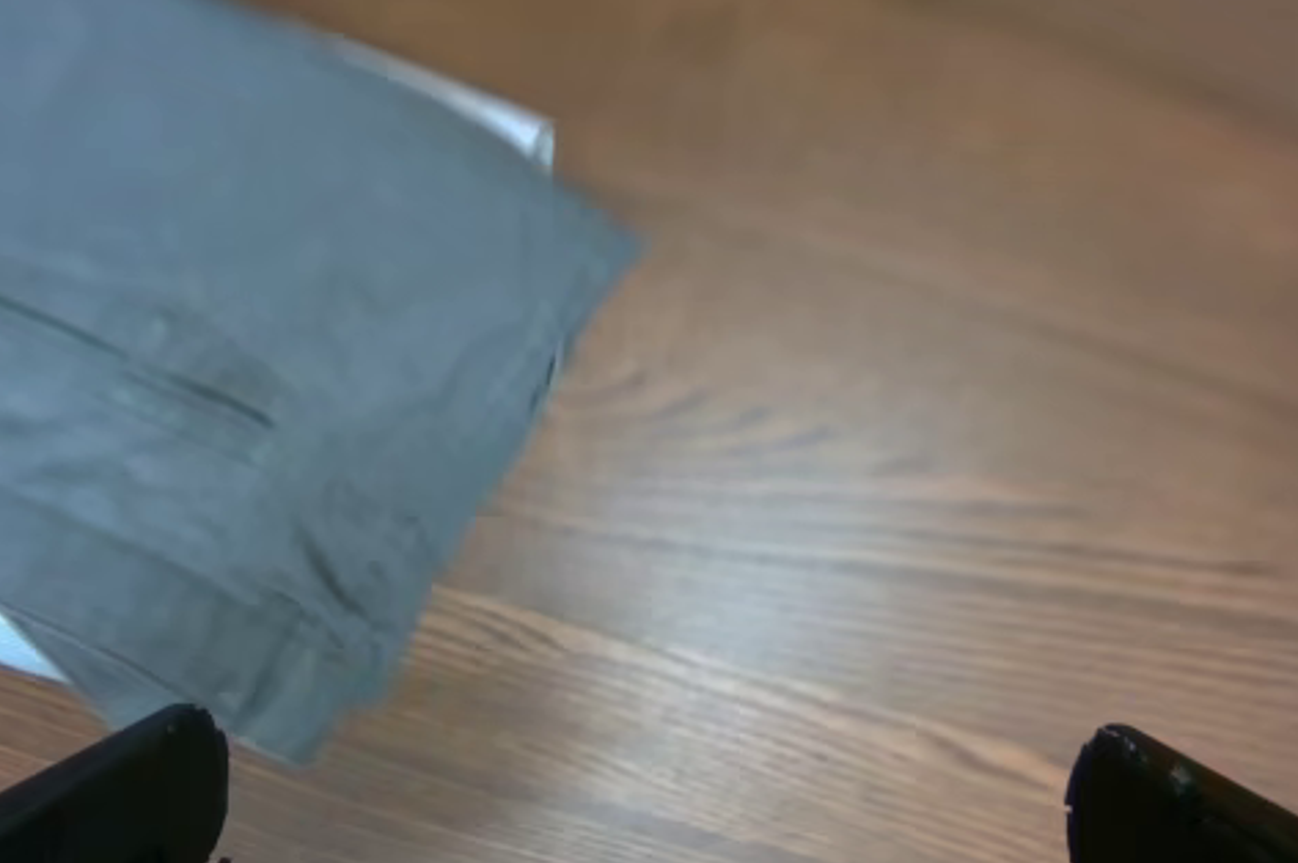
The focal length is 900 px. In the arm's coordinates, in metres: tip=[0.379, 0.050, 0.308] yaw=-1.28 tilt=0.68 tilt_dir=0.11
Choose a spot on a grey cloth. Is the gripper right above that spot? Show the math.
Grey cloth: pixel (191, 292)
Where the gripper would land: (548, 663)
Error right in the picture ≈ -0.145 m
Error up in the picture ≈ 0.141 m
Picture right, in the arm's axes = (cos(yaw), sin(yaw)) = (cos(-1.28), sin(-1.28)) = (0.287, -0.958)
Picture up, in the arm's axes = (-sin(yaw), cos(yaw)) = (0.958, 0.287)
Move = error right · picture right + error up · picture up = -0.145 · (0.287, -0.958) + 0.141 · (0.958, 0.287) = (0.093, 0.179) m
Target = tip + move = (0.379, 0.050) + (0.093, 0.179) = (0.472, 0.229) m
Length of the move = √(0.093² + 0.179²) = 0.202 m
Lined up (within 0.02 m)? 0.202 ≥ 0.02, so no
